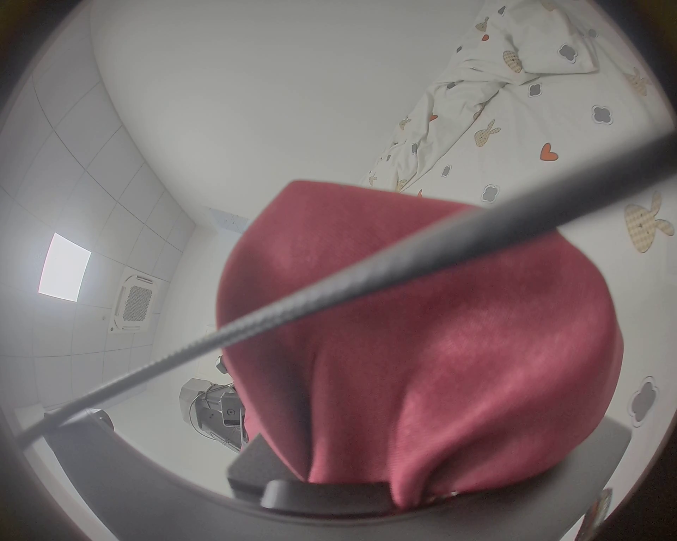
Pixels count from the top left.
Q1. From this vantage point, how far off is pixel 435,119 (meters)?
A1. Around 0.442 meters.

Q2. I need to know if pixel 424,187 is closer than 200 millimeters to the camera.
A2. No.

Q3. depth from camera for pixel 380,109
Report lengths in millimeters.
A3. Around 727 millimeters.

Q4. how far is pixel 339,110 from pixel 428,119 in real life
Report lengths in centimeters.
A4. Around 55.8 centimeters.

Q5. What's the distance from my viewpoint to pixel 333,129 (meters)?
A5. Around 0.895 meters.

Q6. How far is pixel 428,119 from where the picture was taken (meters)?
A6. Around 0.466 meters.

